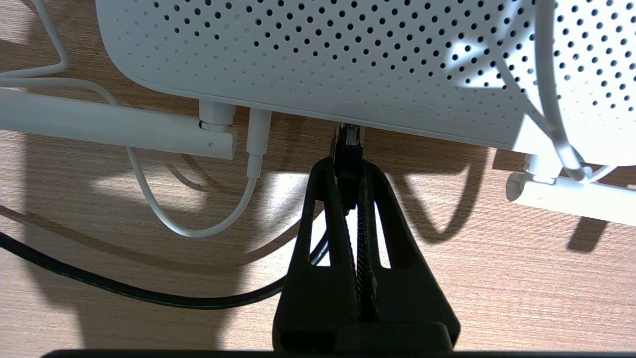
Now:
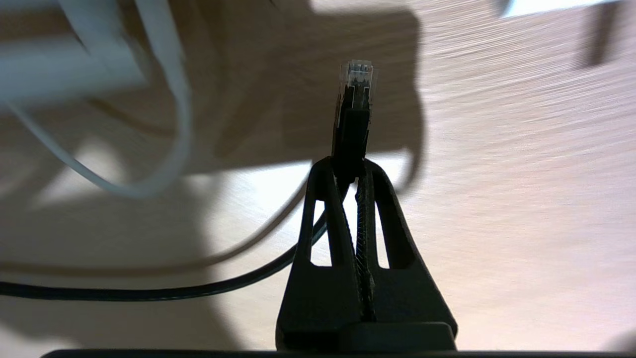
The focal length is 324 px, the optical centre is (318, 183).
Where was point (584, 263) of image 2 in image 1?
out of view
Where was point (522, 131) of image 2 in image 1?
[495, 280]
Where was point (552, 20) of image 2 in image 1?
[537, 208]
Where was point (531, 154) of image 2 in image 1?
[497, 301]
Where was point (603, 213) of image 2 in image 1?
out of view
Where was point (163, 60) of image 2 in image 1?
[250, 152]
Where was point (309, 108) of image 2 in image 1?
hidden
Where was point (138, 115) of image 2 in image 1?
[207, 168]
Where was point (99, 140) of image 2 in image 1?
[169, 175]
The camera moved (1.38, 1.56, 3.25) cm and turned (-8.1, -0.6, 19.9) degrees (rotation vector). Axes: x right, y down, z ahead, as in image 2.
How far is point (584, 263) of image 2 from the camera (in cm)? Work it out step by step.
Match in image 1: out of view, so can't triangulate
Estimated depth ≈ 18.7 cm
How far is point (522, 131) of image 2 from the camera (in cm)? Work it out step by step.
Match in image 1: (495, 280)
Lens distortion: small
Without the rotation = (495, 280) rotated by (8.1, 0.6, -19.9) degrees = (511, 168)
Disparity in y = 168 - 131 = 37 px
Pixels from centre = 168 - 183 = -15 px
Depth = (focal length × move down - pixels from centre × move ahead) / disparity = (324 × 1.56 - (-15) × 3.25) / 37 = (505.44 - (-48.75)) / 37 = 554.19 / 37 = 15.0 cm
